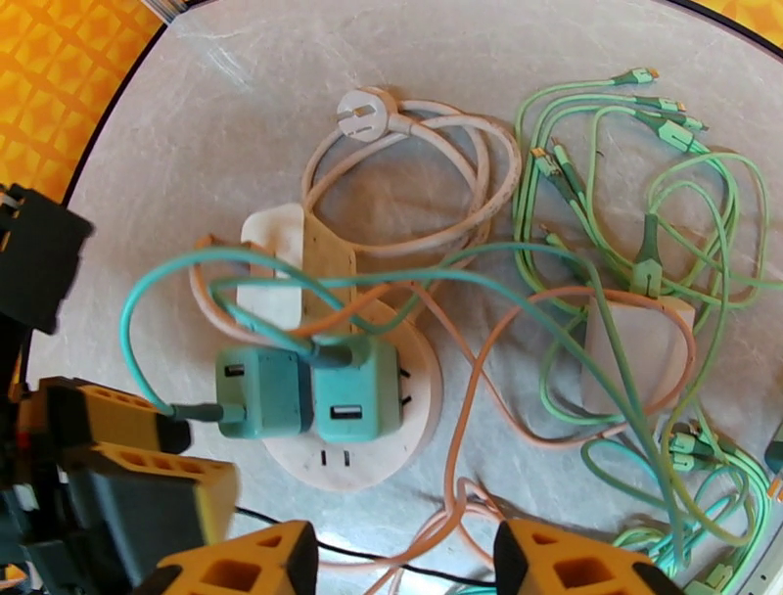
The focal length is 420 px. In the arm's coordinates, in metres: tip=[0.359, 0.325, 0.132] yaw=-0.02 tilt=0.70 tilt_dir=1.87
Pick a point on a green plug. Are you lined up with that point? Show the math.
Green plug: at (357, 389)
Spot straight below the gripper: (470, 453)
Error right in the picture ≈ -0.033 m
Error up in the picture ≈ 0.033 m
Picture right, in the arm's axes = (cos(yaw), sin(yaw)) = (cos(-0.02), sin(-0.02)) = (1.000, -0.020)
Picture up, in the arm's axes = (-sin(yaw), cos(yaw)) = (0.020, 1.000)
Move = error right × picture right + error up × picture up = -0.033 × (1.000, -0.020) + 0.033 × (0.020, 1.000) = (-0.032, 0.034) m
Goal = tip + move = (0.359, 0.325) + (-0.032, 0.034) = (0.327, 0.359) m
Length of the move = √((-0.032)² + 0.034²) = 0.047 m
Lined up (within 0.02 m)? 0.047 ≥ 0.02, so no
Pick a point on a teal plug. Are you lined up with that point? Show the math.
Teal plug: at (259, 391)
Spot straight below the gripper: (470, 453)
Error right in the picture ≈ -0.077 m
Error up in the picture ≈ 0.032 m
Picture right, in the arm's axes = (cos(yaw), sin(yaw)) = (cos(-0.02), sin(-0.02)) = (1.000, -0.020)
Picture up, in the arm's axes = (-sin(yaw), cos(yaw)) = (0.020, 1.000)
Move = error right × picture right + error up × picture up = -0.077 × (1.000, -0.020) + 0.032 × (0.020, 1.000) = (-0.076, 0.034) m
Goal = tip + move = (0.359, 0.325) + (-0.076, 0.034) = (0.283, 0.359) m
Length of the move = √((-0.076)² + 0.034²) = 0.083 m
Lined up (within 0.02 m)? 0.083 ≥ 0.02, so no
